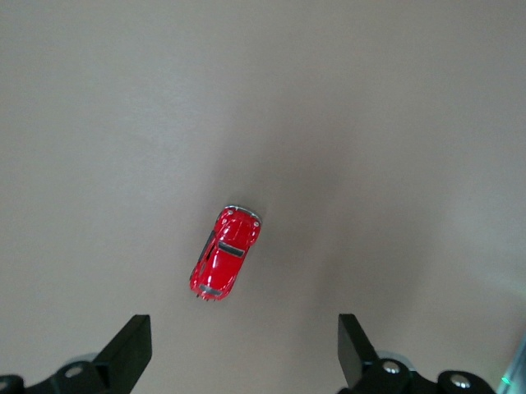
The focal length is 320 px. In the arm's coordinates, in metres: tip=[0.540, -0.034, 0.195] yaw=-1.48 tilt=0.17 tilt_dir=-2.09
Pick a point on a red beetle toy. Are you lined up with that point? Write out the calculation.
Red beetle toy: pixel (227, 253)
Going straight down, the gripper lands at: (231, 228)
Offset right in the image: about -0.006 m
Offset up in the image: about -0.026 m
Image right, in the arm's axes = (cos(yaw), sin(yaw)) = (cos(-1.48), sin(-1.48)) = (0.091, -0.996)
Image up, in the arm's axes = (-sin(yaw), cos(yaw)) = (0.996, 0.091)
Move = offset right * image right + offset up * image up = -0.006 * (0.091, -0.996) + (-0.026) * (0.996, 0.091) = (-0.026, 0.004) m
New position = tip + move = (0.540, -0.034) + (-0.026, 0.004) = (0.514, -0.030) m
Distance to move = sqrt((-0.026)^2 + 0.004^2) = 0.026 m
Lined up (within 0.02 m)? 0.026 >= 0.02, so no
